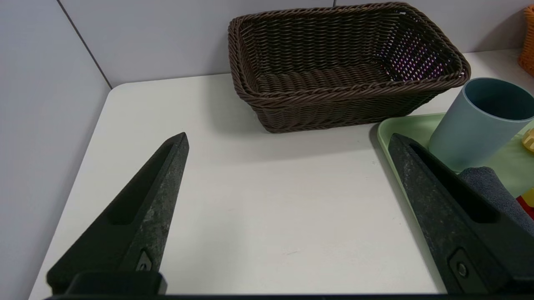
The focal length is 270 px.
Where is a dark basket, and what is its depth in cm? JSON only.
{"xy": [346, 62], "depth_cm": 48.0}
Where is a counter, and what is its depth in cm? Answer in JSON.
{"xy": [250, 200], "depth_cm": 33.7}
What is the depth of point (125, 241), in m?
0.067
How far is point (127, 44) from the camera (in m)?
0.439
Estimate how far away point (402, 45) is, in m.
0.434
